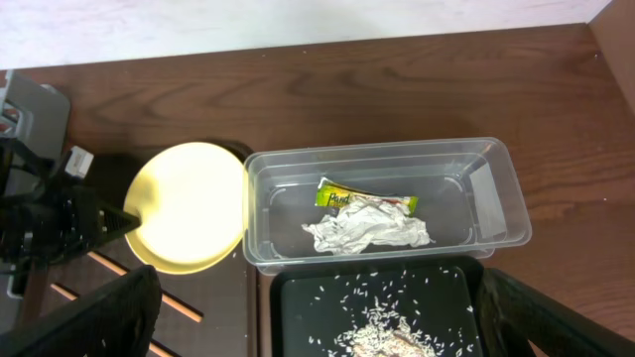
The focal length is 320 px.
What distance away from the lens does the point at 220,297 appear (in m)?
0.425

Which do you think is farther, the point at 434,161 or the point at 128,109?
the point at 128,109

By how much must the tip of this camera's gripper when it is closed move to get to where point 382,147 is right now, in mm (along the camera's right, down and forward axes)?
(84, -72, 302)

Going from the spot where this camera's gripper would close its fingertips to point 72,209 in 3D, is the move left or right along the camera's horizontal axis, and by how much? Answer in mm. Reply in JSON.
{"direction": "left", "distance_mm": 257}

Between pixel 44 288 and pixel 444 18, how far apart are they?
73.6 centimetres

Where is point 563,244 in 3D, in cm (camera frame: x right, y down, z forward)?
(35.0, 9.5, 44.9)

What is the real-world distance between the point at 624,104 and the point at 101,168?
2.791 feet

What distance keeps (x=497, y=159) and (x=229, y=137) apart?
0.381 metres

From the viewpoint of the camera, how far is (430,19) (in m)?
0.551

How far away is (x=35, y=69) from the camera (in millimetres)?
564

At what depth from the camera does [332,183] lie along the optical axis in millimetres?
456

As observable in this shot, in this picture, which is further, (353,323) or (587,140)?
(587,140)

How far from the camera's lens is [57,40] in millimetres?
514

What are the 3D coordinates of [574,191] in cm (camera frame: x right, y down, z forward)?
(38.9, 2.2, 47.7)

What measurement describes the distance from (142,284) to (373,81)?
52.0cm

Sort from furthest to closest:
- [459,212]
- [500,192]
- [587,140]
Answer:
1. [587,140]
2. [459,212]
3. [500,192]

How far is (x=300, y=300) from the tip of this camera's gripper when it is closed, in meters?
0.352

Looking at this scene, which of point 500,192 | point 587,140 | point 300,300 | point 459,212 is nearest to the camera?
point 500,192

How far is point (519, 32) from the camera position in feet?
1.920

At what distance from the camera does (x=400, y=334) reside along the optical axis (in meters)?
0.406

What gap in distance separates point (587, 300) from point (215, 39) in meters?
0.676

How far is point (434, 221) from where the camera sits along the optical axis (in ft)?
1.497

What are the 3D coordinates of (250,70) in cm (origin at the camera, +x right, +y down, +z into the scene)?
(-11.1, -18.4, 55.7)

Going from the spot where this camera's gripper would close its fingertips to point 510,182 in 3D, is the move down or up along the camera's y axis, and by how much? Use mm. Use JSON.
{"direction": "up", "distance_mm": 28}

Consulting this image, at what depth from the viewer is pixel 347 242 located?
430 millimetres

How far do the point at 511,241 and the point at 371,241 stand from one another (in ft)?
0.527

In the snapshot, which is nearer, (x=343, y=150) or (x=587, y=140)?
(x=343, y=150)
